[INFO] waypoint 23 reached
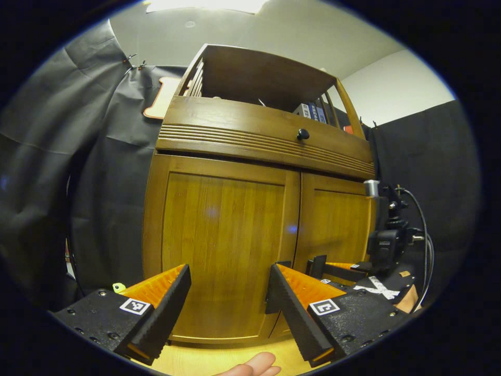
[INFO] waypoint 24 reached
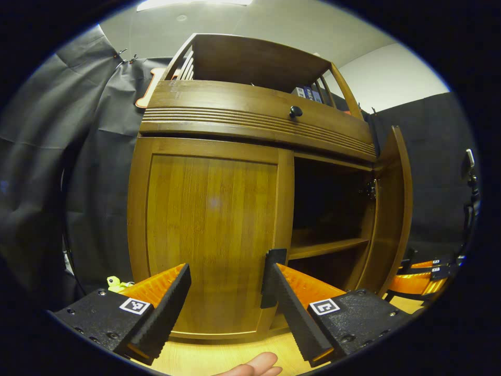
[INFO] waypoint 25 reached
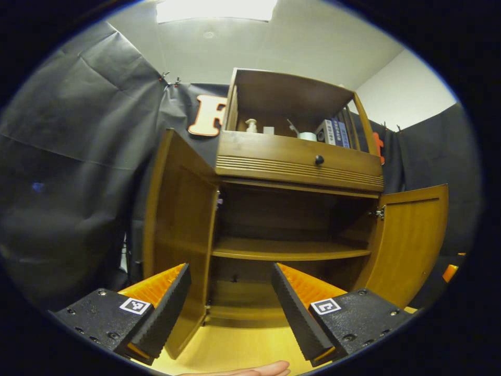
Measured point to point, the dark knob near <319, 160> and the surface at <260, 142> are 0.161 meters apart.
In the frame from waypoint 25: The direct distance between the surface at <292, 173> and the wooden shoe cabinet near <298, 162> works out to 0.038 meters.
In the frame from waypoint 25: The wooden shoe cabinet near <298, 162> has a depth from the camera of 0.410 meters.
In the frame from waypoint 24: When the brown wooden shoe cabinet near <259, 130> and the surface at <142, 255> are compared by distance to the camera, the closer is the surface at <142, 255>.
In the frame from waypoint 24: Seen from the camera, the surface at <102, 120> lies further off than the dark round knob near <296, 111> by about 0.131 meters.
